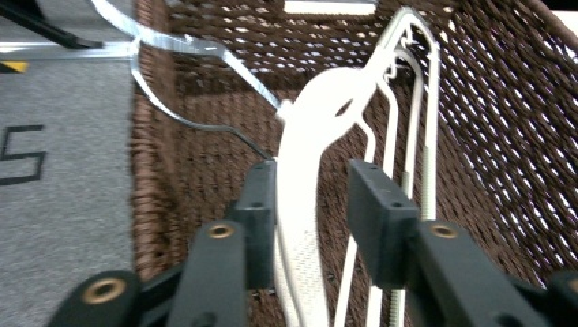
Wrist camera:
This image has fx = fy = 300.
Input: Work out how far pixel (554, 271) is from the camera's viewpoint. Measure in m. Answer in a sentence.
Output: From where the picture was taken, pixel (554, 271) is about 0.211 metres away.
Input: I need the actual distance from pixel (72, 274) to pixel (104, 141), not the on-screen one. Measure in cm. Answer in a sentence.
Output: The distance separating pixel (72, 274) and pixel (104, 141) is roughly 41.5 centimetres.
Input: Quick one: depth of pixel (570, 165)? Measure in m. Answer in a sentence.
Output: The depth of pixel (570, 165) is 0.196 metres.
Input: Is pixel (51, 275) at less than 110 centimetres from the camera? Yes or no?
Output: Yes.
